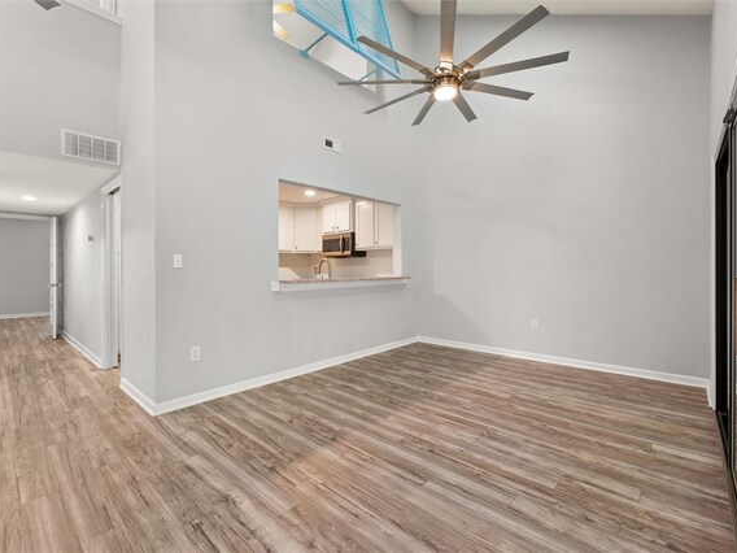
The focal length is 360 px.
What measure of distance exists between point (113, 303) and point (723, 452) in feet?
18.5

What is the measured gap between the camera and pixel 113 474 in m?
2.06

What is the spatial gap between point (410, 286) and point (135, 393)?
369 cm

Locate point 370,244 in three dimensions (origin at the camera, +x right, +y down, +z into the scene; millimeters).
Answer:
(35, -550, 6219)

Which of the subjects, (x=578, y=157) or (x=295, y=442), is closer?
(x=295, y=442)

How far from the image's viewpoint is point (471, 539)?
1559 millimetres

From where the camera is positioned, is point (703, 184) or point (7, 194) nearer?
point (703, 184)

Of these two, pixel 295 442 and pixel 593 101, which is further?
pixel 593 101

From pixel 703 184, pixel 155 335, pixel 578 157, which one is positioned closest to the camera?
pixel 155 335

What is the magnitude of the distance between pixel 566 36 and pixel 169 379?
18.4 ft

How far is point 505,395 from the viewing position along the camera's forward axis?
331cm

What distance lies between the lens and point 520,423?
2718 millimetres

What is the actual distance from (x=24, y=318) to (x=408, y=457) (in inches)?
389

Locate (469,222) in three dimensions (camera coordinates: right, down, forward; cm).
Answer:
(142, -76, 506)

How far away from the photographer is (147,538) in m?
1.57

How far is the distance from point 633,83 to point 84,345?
7.46 m

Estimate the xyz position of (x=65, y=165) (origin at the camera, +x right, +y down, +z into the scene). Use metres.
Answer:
(-2.84, -1.04, 3.39)

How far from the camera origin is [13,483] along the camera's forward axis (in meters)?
1.98

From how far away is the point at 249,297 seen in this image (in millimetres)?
3504

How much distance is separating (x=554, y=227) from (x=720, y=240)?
1.63m

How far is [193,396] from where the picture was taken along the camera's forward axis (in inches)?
123

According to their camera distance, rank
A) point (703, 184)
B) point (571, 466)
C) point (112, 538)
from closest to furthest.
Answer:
point (112, 538)
point (571, 466)
point (703, 184)

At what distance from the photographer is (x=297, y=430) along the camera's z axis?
8.55ft
